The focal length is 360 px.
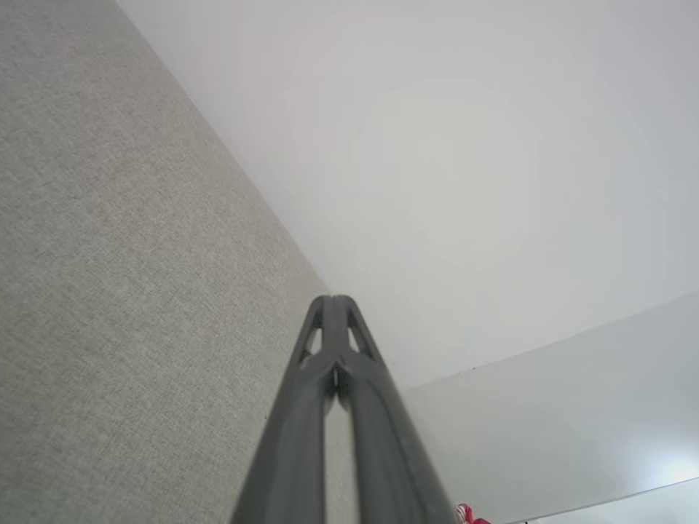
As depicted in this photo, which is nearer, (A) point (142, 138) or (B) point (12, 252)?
(B) point (12, 252)

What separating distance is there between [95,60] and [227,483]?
0.311m

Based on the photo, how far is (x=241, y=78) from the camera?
50.3 cm

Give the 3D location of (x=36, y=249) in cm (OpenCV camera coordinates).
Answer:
(-14.6, -0.5, 15.7)

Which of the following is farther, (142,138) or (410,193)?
(410,193)

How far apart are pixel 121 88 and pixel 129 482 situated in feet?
0.893

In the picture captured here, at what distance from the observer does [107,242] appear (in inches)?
7.57

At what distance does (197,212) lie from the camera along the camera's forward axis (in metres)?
0.280

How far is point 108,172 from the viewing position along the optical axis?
21.5 centimetres

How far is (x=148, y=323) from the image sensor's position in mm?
196

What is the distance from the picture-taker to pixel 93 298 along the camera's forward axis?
17.3 centimetres

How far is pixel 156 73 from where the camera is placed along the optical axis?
0.331m

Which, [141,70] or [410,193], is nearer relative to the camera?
[141,70]

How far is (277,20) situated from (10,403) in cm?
51.5

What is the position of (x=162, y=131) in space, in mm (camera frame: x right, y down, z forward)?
(-157, -110, 288)

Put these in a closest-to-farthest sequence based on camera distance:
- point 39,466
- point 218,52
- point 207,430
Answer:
point 39,466 → point 207,430 → point 218,52

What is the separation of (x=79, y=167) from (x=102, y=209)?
0.092ft

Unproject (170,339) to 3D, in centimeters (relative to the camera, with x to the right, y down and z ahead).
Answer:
(-10.4, 4.5, 20.4)

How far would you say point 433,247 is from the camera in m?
0.667

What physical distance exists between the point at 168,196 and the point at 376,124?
372mm

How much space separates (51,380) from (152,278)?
0.259 feet

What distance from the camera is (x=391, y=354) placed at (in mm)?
831

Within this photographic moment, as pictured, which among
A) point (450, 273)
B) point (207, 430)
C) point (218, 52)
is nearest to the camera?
point (207, 430)
